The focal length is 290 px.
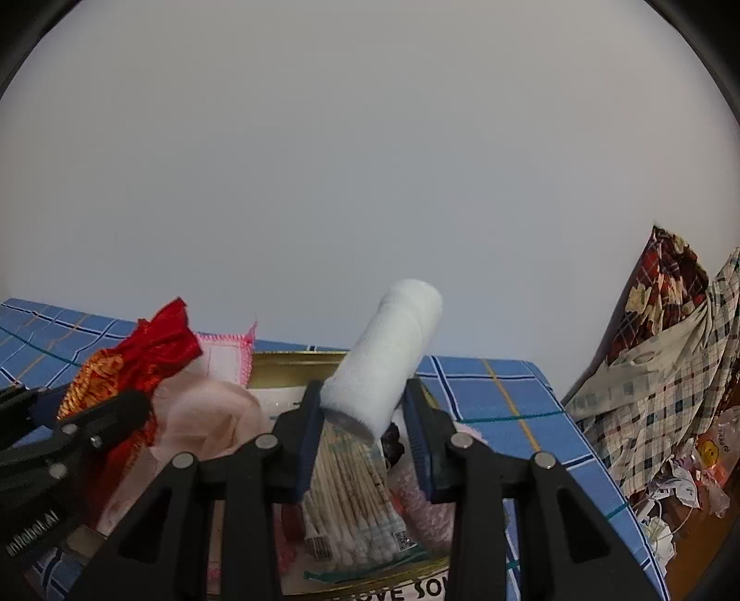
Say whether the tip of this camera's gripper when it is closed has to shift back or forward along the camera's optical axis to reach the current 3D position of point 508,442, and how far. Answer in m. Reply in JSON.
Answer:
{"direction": "forward", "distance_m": 0.107}

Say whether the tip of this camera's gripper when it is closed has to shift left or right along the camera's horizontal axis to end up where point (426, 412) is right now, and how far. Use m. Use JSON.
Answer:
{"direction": "right", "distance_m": 0.022}

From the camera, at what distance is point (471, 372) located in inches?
13.71

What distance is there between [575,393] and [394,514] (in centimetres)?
52.1

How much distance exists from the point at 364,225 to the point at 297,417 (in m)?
0.239

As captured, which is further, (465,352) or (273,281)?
(465,352)

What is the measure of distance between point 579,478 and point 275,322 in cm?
38.8

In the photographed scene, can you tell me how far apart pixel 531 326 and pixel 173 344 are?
0.431m

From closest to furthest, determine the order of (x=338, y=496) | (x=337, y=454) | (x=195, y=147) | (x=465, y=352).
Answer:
(x=338, y=496) < (x=337, y=454) < (x=195, y=147) < (x=465, y=352)

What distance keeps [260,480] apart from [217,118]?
32.2 centimetres

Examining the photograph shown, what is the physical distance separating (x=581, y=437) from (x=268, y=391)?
0.352 meters

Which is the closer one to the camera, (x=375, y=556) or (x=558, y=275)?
(x=375, y=556)

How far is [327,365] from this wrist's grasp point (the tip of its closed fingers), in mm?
145

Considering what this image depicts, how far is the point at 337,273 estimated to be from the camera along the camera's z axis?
0.315 m

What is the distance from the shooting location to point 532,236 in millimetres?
305

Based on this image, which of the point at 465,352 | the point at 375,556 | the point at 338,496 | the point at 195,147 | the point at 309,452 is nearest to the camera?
the point at 309,452

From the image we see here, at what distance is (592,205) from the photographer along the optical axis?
282 millimetres

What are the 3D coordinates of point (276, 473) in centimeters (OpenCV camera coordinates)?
(-2.4, 4.5, 6.9)

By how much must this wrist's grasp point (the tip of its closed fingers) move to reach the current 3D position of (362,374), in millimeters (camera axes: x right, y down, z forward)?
(-1, -13, -19)

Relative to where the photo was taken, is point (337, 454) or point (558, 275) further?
point (558, 275)

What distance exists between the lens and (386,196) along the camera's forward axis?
0.277m

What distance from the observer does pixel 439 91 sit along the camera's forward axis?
0.720 ft

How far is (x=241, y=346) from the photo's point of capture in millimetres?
223

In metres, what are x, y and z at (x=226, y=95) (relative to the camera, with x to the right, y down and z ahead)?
(-0.142, -0.231, 0.206)

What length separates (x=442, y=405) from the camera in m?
0.281

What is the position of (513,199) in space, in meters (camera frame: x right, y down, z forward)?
(0.179, -0.137, 0.281)

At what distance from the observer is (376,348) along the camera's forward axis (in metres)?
0.120
